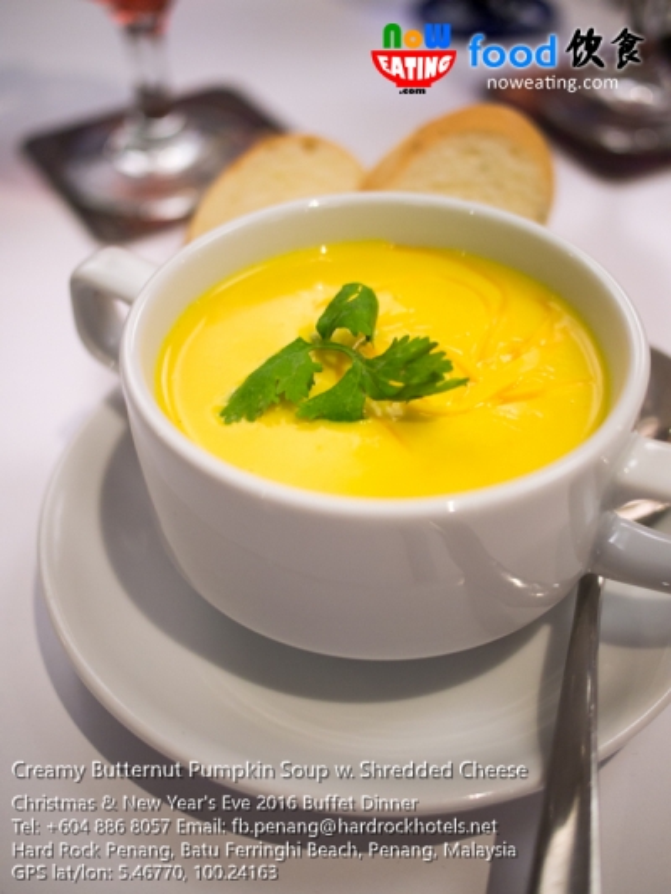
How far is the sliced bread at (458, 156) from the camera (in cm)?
30.6
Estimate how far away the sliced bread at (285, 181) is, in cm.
32.2
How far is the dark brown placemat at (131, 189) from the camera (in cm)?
41.9
